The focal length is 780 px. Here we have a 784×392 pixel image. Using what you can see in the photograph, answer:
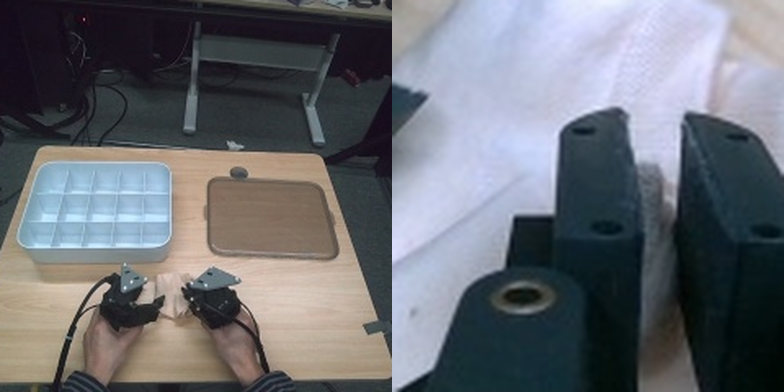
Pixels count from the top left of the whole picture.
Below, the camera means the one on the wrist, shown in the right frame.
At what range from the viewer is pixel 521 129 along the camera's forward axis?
4.50 inches

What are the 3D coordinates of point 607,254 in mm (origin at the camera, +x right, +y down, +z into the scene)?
(2, 5, 72)

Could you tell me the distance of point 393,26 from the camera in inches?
6.40

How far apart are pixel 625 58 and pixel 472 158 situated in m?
0.03

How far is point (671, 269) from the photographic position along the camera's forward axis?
0.10 meters

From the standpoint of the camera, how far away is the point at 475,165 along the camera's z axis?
114 mm

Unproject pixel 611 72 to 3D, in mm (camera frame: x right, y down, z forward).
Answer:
(3, -18, 113)

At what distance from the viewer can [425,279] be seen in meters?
0.10

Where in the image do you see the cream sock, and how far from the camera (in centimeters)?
[550,48], 11.5 centimeters

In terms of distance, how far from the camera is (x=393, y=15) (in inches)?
6.46

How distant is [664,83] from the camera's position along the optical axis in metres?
0.11

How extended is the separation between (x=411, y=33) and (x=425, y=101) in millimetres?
47

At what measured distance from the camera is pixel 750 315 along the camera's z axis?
0.07 m

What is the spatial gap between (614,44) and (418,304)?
1.84 inches
